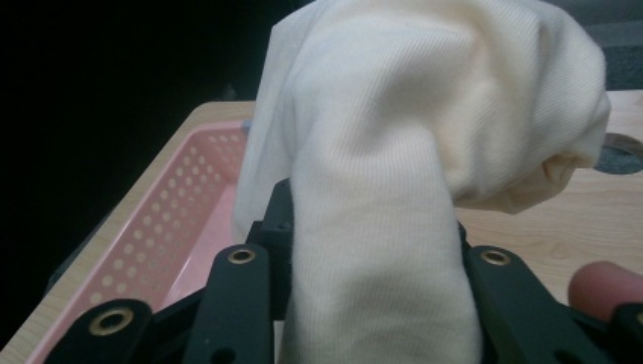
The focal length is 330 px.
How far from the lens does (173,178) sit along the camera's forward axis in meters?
0.34

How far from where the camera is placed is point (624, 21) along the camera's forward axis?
120.6 centimetres

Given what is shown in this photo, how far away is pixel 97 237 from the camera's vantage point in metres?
0.42

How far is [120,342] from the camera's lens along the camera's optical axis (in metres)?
0.05

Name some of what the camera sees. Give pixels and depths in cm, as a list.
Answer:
- cloth [395, 188]: 6.7 cm

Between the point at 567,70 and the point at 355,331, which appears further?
the point at 567,70

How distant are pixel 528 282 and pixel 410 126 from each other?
4.0 cm

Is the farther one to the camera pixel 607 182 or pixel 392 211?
pixel 607 182

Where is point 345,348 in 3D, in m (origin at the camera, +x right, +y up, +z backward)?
(0.005, -0.032, -0.063)

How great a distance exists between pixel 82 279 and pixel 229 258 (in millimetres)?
420

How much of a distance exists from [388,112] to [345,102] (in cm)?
1.0

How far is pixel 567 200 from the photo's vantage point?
27.1cm

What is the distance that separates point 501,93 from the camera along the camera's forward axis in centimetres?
8.2

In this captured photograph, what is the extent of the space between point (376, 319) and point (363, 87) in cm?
4.8

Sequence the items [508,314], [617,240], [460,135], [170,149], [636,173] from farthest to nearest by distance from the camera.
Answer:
[170,149]
[636,173]
[617,240]
[460,135]
[508,314]

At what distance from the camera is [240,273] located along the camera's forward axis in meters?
0.07

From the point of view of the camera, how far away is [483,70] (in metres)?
0.08

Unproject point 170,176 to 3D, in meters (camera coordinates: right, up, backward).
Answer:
(-0.152, 0.005, -0.333)
